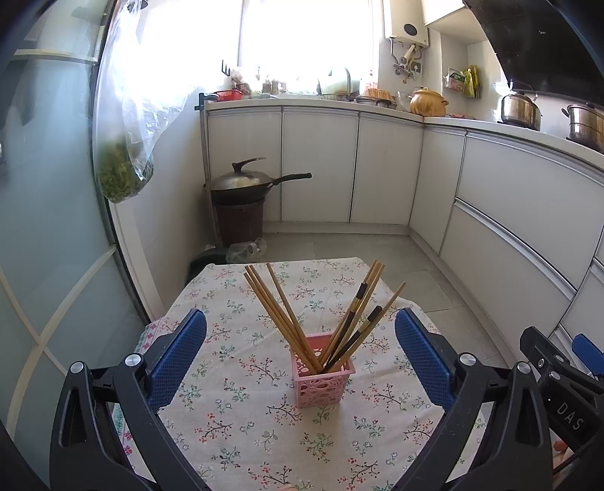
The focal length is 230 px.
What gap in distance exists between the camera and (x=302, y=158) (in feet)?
3.854

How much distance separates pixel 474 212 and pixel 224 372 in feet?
3.363

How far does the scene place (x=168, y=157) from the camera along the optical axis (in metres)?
0.719

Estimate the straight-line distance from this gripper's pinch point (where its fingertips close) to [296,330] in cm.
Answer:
18.8

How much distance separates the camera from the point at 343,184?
1.260 meters

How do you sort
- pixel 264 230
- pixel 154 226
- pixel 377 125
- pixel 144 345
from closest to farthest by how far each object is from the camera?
pixel 144 345 < pixel 154 226 < pixel 377 125 < pixel 264 230

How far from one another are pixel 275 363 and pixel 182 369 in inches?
12.88

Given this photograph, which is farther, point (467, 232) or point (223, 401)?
point (467, 232)

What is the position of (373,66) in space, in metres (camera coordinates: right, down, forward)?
(0.560, -1.406, 1.352)

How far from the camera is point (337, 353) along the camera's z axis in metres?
0.283

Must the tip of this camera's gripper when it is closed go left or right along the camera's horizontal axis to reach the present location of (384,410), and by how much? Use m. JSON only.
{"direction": "right", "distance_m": 0.132}

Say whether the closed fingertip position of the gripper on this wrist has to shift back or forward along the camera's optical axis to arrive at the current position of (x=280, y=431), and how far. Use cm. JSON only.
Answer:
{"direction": "forward", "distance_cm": 13.0}

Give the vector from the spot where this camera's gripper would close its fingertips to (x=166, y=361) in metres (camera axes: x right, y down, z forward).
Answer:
(-0.053, 0.010, -0.059)

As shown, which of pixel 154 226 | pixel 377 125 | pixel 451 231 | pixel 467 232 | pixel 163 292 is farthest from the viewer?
pixel 377 125

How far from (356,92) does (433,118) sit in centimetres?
67.3

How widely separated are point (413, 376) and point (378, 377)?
0.070m

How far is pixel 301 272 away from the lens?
60.4cm

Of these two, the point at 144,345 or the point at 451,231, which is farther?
the point at 451,231

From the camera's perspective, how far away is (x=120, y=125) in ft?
0.689

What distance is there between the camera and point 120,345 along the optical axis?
0.337m

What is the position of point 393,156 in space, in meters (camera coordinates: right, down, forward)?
(0.521, -0.512, 1.175)

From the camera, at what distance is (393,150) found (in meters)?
1.159

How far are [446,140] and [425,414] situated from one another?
45.23 inches

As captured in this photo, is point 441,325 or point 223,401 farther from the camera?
point 441,325

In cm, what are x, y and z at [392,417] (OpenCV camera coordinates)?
(14.2, 26.8, 27.1)

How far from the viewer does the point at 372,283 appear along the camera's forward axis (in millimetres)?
294

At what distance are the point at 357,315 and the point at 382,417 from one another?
0.605ft
